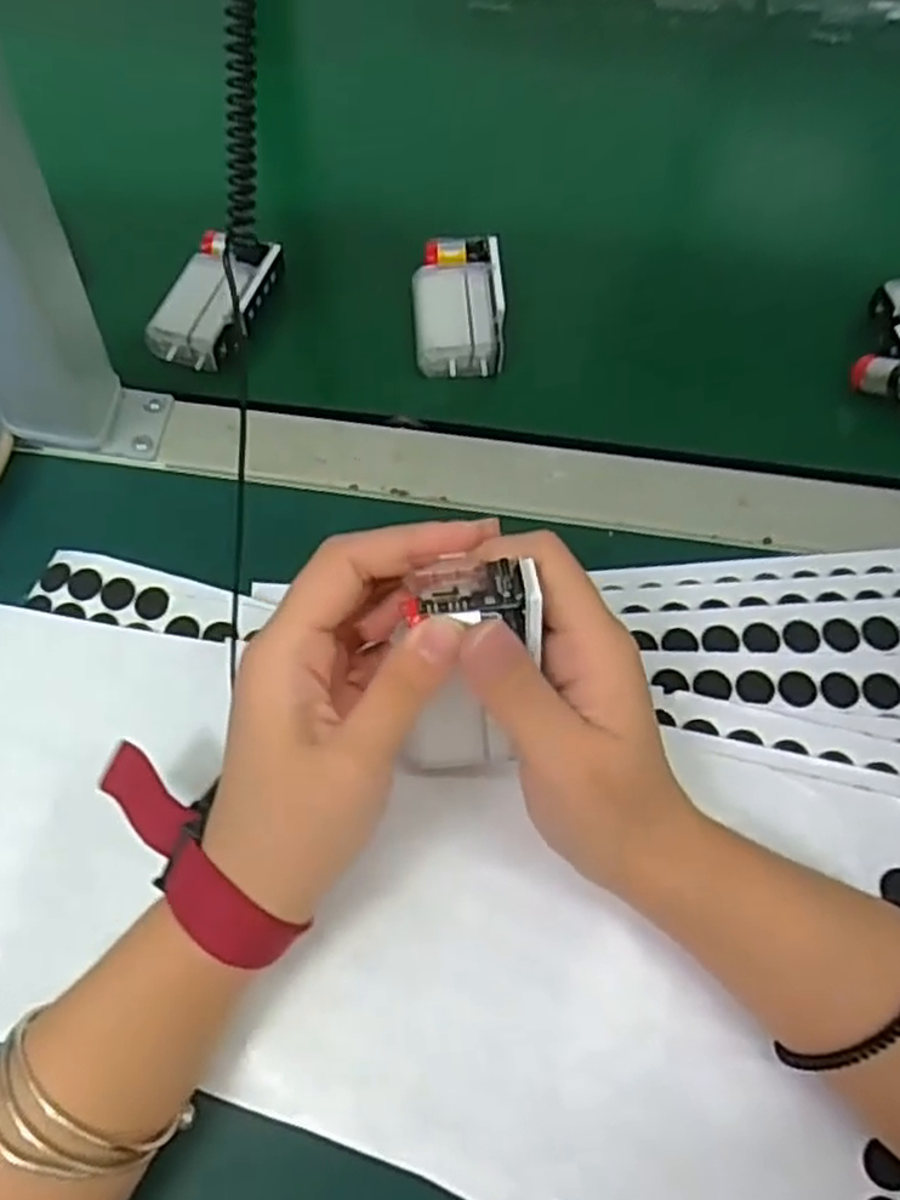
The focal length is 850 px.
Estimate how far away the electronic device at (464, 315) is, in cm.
43.3
